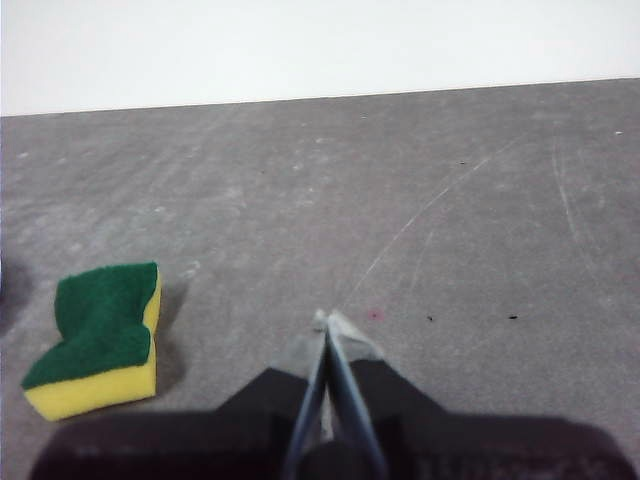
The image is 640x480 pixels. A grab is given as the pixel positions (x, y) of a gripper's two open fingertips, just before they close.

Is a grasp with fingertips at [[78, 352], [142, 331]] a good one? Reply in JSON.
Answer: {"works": false, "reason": "too_narrow"}

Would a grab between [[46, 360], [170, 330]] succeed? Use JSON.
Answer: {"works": true}

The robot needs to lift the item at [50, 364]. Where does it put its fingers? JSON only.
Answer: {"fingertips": [[48, 343], [166, 326]]}

